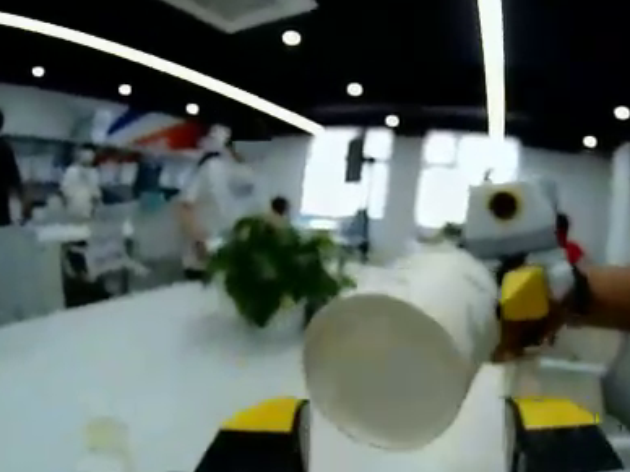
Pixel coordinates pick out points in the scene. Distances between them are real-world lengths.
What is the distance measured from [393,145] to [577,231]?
3345 millimetres

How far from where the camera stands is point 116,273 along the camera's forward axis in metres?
2.545

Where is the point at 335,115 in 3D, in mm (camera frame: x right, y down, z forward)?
(295, -2142, 5947)

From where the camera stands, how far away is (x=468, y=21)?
2.424 metres

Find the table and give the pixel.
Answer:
(5,422)

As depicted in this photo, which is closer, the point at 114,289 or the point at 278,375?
the point at 278,375

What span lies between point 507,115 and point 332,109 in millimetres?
2694

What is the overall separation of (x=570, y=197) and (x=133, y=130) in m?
6.949

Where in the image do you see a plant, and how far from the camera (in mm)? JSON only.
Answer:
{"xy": [273, 279], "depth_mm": 776}

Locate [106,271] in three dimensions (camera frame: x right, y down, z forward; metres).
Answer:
(-1.743, 0.255, 2.457)

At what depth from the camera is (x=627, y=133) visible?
3252 mm

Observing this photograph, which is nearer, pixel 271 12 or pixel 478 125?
pixel 271 12

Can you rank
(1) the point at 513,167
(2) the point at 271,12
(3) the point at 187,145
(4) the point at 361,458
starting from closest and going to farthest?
(4) the point at 361,458
(2) the point at 271,12
(1) the point at 513,167
(3) the point at 187,145

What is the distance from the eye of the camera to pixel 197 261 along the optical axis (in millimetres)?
1560

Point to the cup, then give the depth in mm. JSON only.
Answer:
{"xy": [403, 346], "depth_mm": 97}

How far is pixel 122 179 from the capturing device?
470.4 cm

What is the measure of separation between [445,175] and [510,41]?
9.470 feet

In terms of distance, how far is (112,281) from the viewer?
252.7 cm

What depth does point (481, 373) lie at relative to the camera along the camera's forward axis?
2.263 feet

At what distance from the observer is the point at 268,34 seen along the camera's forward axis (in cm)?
339.0
